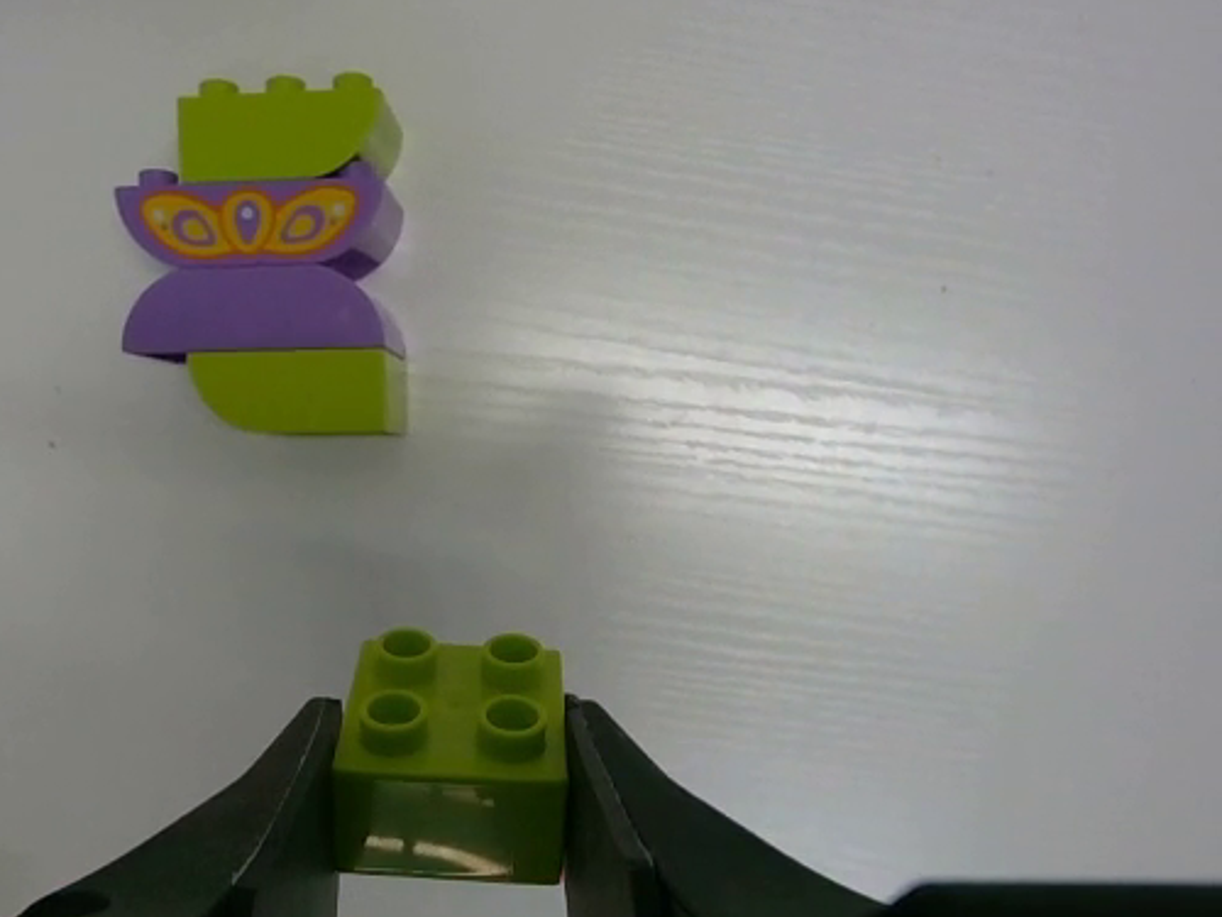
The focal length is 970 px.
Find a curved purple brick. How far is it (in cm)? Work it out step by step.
Location: (296, 306)
Opposite edges: (130, 312), (382, 310)
Span in pixels = sqrt((382 - 130)^2 + (312 - 310)^2) = 252 px
Real span: about 6.0 cm
Distance = focal length * real span / span in pixels = 970 * 6.0 / 252 = 23.1 cm
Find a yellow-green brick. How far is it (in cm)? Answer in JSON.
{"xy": [448, 764], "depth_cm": 12.6}
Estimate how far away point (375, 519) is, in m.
0.26
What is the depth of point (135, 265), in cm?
25.2
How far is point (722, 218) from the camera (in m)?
0.24
